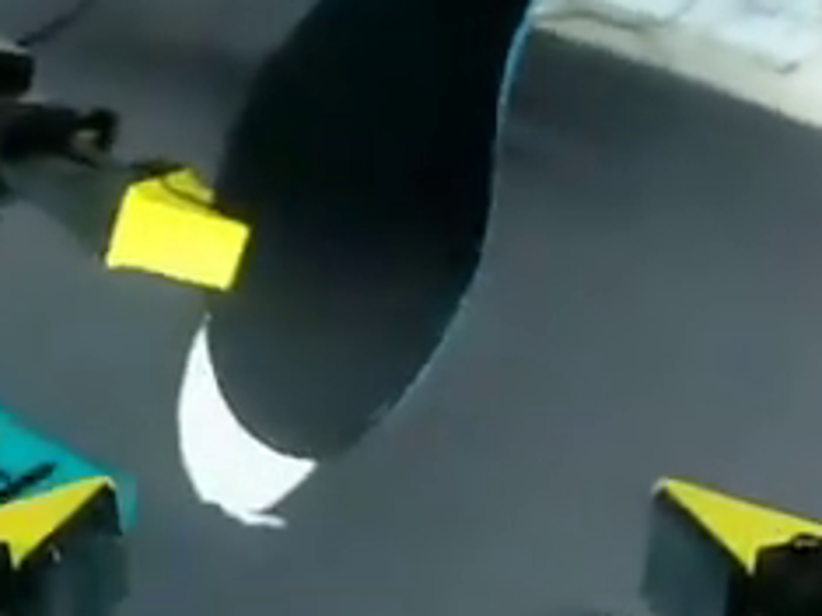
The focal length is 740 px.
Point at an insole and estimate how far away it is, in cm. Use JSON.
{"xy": [362, 145], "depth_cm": 22.7}
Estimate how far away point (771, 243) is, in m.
0.441
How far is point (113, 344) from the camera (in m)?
0.524
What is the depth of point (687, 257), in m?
0.452
